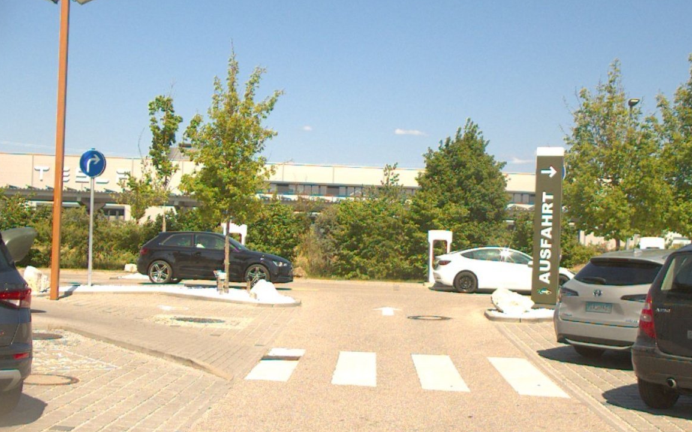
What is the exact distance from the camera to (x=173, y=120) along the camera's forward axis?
33704mm

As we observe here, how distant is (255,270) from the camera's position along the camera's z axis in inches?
998

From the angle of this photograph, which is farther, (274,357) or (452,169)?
(452,169)

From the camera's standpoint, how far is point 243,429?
7.73m

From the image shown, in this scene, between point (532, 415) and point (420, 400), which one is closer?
point (532, 415)

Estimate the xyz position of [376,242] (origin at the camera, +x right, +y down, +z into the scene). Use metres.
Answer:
(1.12, 0.93, 35.18)

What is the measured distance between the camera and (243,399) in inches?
364

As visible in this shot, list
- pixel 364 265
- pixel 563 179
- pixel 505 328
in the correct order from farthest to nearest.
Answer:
1. pixel 364 265
2. pixel 563 179
3. pixel 505 328

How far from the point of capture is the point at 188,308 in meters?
18.6

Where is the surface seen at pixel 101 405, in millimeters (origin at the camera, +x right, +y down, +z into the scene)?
(-2230, 1646, 8710)

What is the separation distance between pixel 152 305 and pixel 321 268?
18.7 metres

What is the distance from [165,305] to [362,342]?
20.3 ft

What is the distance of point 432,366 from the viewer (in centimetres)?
1186

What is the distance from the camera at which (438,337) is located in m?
14.9

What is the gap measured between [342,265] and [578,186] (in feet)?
52.8

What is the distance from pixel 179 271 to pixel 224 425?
58.1ft

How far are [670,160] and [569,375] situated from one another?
10.9 meters

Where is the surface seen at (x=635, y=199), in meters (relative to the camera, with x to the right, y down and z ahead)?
(6.05, -0.33, 20.57)

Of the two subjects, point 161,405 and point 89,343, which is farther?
point 89,343

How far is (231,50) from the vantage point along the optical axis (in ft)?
70.9

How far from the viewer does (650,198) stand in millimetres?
20151

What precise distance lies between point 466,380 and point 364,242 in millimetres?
24395

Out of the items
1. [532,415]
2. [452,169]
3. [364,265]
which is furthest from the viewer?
[452,169]
